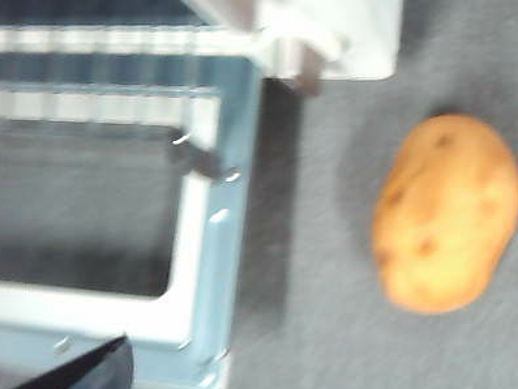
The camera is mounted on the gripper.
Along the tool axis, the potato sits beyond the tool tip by 13.0 centimeters.
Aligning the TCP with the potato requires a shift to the right.
